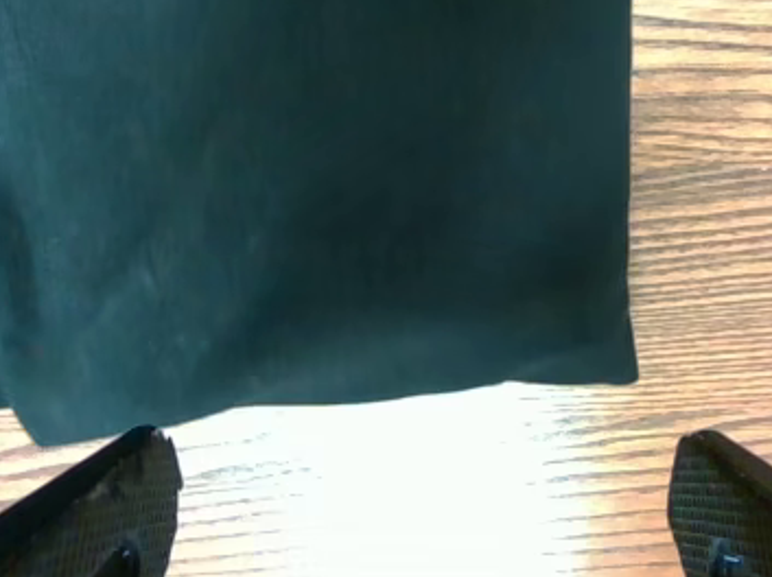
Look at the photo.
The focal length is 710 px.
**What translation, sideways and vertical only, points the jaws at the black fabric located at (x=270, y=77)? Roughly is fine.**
40 mm to the left, 25 mm up

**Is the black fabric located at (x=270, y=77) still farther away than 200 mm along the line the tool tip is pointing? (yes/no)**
no

